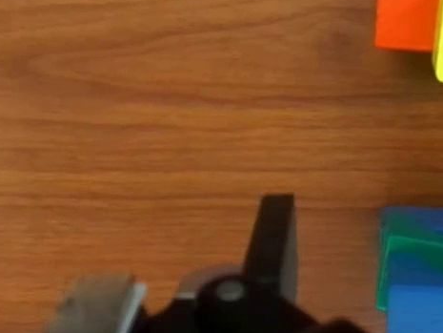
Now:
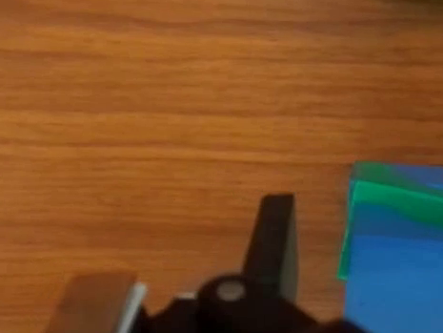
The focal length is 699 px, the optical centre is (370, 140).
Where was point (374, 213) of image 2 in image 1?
[404, 263]
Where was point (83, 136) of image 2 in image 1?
[160, 191]
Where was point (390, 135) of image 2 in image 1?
[409, 184]
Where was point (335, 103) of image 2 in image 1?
[365, 160]
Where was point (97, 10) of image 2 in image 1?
[170, 90]
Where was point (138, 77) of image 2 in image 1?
[204, 143]
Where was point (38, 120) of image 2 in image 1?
[123, 179]
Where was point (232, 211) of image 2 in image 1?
hidden
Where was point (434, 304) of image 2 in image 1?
out of view
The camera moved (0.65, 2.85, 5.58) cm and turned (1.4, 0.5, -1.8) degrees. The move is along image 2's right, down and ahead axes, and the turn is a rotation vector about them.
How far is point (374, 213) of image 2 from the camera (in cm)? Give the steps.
Match in image 1: (404, 263)
Lens distortion: small
Without the rotation = (404, 263) rotated by (-1.4, -0.5, 1.8) degrees = (394, 282)
Disparity in y = 282 - 213 = 69 px
Pixels from centre = 282 - 140 = 142 px
Depth = (focal length · move down - pixels from centre · move ahead) / disparity = (699 · 2.85 - 142 · 5.58) / 69 = (1992.15 - 792.36) / 69 = 1199.79 / 69 = 17.4 cm
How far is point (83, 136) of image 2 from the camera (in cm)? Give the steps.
Match in image 1: (160, 191)
Lens distortion: small
Without the rotation = (160, 191) rotated by (-1.4, -0.5, 1.8) degrees = (151, 202)
Disparity in x = 151 - 83 = 68 px
Pixels from centre = 151 - 370 = -219 px
Depth = (focal length · move right - pixels from centre · move ahead) / disparity = (699 · 0.65 - (-219) · 5.58) / 68 = (454.35 - (-1222.02)) / 68 = 1676.37 / 68 = 24.7 cm
